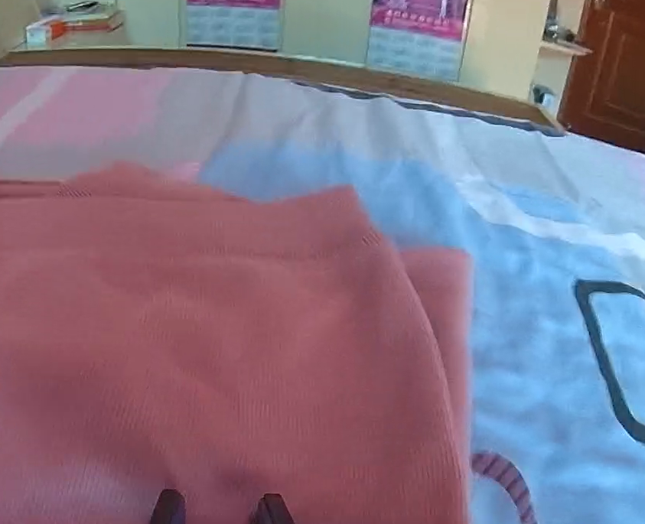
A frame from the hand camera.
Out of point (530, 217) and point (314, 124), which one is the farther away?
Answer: point (314, 124)
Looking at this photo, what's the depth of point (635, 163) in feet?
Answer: 1.5
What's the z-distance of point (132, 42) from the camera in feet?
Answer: 7.5
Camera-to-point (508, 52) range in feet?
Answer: 7.6
